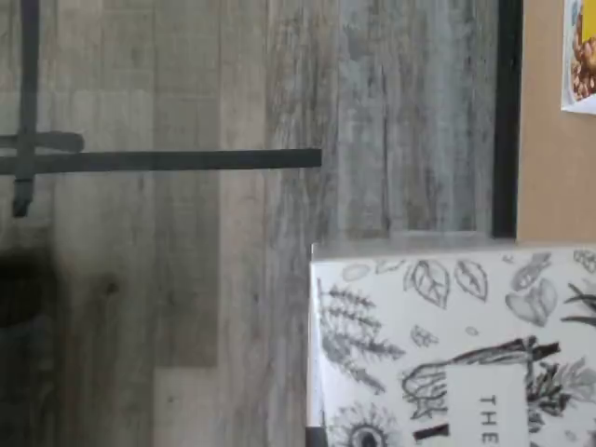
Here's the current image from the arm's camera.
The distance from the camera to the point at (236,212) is fifty-six centimetres.
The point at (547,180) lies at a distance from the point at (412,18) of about twenty-one centimetres.
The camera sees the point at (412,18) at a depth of fifty-five centimetres.
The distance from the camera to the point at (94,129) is fifty-six centimetres.
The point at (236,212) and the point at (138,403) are twenty-one centimetres apart.
